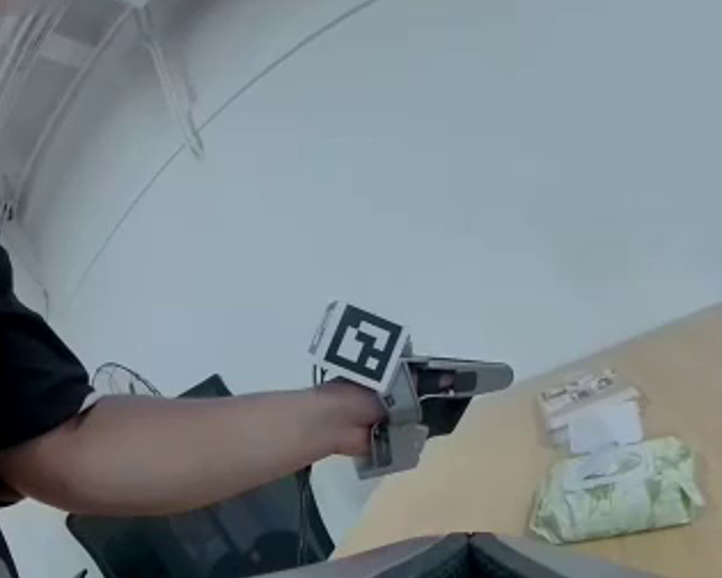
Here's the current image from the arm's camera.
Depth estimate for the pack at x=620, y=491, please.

About 0.234 meters.

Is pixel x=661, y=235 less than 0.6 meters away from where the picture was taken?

No.

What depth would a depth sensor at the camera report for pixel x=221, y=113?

About 1.432 meters.

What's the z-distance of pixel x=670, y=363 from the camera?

About 0.516 meters.

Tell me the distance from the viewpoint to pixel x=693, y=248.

About 0.718 meters.

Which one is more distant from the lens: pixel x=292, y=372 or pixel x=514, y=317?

Pixel x=292, y=372.

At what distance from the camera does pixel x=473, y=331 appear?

About 1.010 meters.

